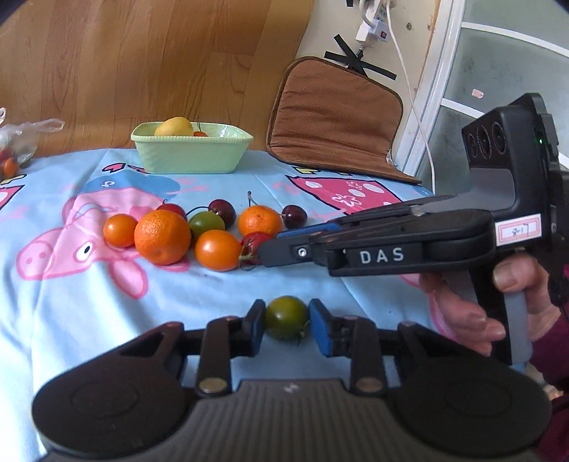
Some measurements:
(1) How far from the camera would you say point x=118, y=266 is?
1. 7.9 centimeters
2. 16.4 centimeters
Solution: 2.
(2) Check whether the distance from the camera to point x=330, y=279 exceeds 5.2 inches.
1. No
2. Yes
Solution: 2.
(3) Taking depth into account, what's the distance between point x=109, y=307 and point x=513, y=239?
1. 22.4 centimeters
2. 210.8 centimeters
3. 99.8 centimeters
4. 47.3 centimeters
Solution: 1.
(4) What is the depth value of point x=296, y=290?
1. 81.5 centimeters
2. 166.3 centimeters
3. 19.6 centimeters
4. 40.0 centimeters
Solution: 3.
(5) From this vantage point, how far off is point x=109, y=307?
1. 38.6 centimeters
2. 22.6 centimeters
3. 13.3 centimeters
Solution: 3.
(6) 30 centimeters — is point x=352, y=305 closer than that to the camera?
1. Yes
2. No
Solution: 1.
